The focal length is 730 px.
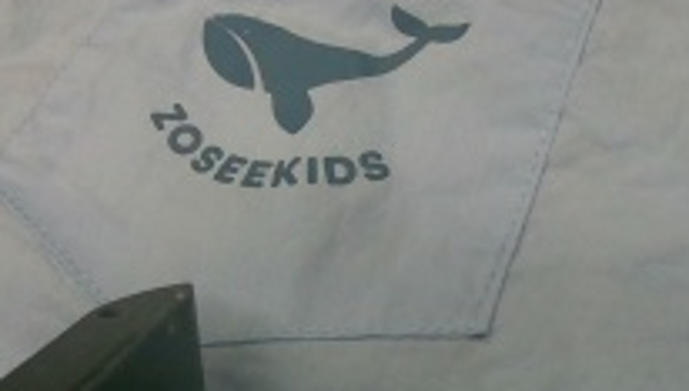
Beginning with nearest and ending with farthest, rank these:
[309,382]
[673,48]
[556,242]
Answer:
[309,382], [556,242], [673,48]

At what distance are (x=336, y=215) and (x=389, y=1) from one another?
0.176 ft

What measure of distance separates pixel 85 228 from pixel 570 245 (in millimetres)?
83

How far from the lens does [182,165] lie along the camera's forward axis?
0.138 metres

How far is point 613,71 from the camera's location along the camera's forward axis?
137mm

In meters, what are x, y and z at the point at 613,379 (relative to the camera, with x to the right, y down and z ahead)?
(0.037, 0.025, 0.094)

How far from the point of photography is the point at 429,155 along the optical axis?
0.434ft

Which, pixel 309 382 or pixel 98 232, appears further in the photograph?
pixel 98 232

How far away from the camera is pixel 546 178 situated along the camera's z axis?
12.6 centimetres

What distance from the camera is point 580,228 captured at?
0.119m

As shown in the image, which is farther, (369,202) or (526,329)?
(369,202)

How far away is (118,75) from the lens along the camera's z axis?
15.2 centimetres

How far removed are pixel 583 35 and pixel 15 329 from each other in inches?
4.54

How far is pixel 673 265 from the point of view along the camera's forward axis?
11.3 centimetres

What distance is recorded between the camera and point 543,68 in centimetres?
14.0

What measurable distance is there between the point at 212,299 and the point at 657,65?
0.094m

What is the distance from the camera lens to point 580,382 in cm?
9.5

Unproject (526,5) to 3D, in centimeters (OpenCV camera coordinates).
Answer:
(3.8, -3.9, 15.1)

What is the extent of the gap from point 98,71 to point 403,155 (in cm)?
6.3

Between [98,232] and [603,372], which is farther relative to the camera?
[98,232]

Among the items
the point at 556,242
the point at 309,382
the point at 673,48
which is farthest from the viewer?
the point at 673,48

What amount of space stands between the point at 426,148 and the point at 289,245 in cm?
3.1

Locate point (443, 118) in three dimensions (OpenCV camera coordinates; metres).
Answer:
(0.019, -0.014, 0.137)
